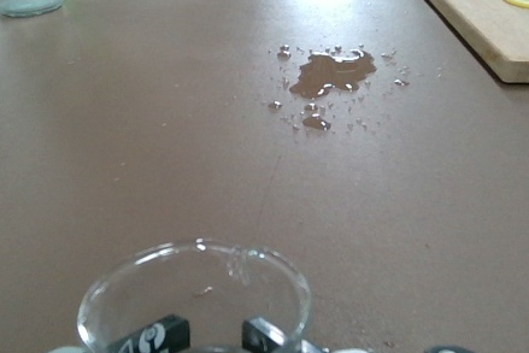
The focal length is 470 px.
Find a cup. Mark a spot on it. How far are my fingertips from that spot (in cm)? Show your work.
Where the fingertips would meet: pixel (223, 320), depth ≈ 16.4 cm
Cup: pixel (160, 322), depth ≈ 13.7 cm
Ahead = object depth − fingertip depth = 13.7 − 16.4 = -2.7 cm
Right of the fingertips ≈ -1.6 cm
Down from the fingertips ≈ -0.9 cm
Distance = √(ahead² + right² + down²) = √((-2.7)² + (-1.6)² + (-0.9)²) = 3.3 cm
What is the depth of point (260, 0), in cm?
52.5
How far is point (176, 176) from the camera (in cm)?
25.0
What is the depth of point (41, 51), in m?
0.415
